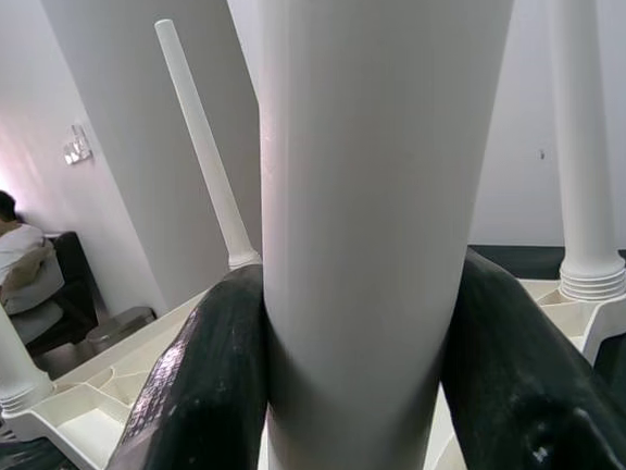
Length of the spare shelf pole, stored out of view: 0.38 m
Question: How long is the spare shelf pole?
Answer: 0.38 m

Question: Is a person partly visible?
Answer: Yes, at the left edge.

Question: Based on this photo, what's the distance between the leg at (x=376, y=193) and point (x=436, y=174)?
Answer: 0.9 cm

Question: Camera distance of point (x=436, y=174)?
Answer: 6.0 cm

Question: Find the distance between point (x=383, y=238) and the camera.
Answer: 6.1 cm

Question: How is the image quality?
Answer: The image is fairly clear but a bit soft and grainy, with indoor lighting.

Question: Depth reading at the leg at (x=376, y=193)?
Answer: 6.0 cm

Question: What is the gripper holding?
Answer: A thick white tube.

